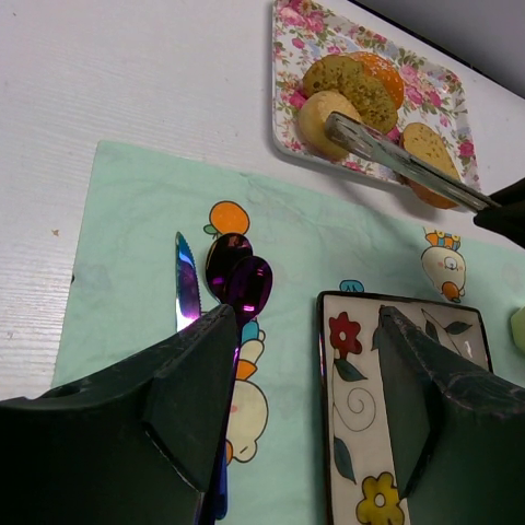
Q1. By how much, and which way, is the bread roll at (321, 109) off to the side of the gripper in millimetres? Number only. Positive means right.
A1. +3

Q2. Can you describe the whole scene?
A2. A white table holds a light green cloth with cartoon prints, and on it are shiny purple-toned cutlery and a dish painted with flowers. Behind the cloth, a pink floral tray holds several pieces of bread, with metal tongs reaching over it. Dark gripper fingers show at the bottom of the view.

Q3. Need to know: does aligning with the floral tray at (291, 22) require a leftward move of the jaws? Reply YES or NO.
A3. YES.

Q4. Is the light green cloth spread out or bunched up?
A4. The light green cloth is spread out flat on the table.

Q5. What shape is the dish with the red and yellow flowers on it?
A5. Rectangular with rounded corners

